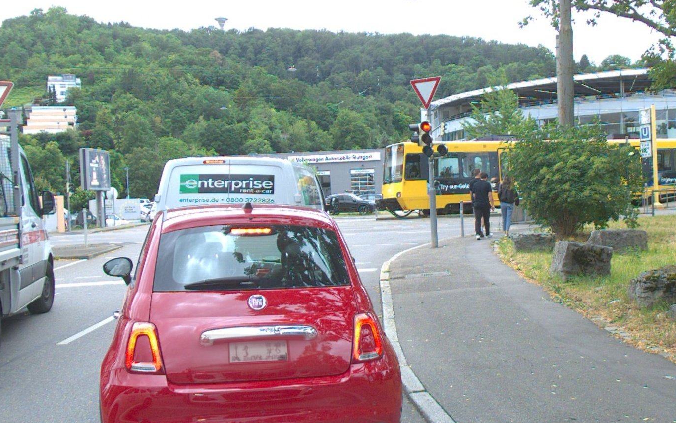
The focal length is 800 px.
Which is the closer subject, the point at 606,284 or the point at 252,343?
the point at 252,343

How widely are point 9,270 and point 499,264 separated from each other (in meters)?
8.63

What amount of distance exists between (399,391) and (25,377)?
443cm

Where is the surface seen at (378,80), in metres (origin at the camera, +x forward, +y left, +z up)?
(40.77, -2.10, 6.39)

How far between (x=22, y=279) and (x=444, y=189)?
2946 centimetres

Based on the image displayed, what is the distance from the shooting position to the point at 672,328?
7779mm

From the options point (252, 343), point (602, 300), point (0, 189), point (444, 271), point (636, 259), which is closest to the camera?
point (252, 343)

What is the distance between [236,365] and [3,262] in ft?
15.7

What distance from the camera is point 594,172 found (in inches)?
683

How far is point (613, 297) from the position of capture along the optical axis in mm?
9518

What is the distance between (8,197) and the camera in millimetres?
8946

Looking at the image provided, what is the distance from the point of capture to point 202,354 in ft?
13.2

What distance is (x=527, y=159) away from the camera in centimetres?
1829

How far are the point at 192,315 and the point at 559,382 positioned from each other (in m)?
3.33

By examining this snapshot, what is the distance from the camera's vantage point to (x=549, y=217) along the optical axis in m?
18.4

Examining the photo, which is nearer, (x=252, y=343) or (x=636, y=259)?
(x=252, y=343)

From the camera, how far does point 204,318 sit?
161 inches

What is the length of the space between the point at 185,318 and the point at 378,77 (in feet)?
123

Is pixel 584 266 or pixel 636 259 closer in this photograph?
pixel 584 266

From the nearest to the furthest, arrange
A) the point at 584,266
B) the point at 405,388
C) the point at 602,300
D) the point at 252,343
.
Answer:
1. the point at 252,343
2. the point at 405,388
3. the point at 602,300
4. the point at 584,266

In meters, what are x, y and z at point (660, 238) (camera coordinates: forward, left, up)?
(17.73, -7.29, -0.58)

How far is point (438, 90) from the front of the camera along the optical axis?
63.3 ft

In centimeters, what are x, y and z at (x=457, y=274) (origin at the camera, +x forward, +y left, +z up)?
(1321, -198, -100)
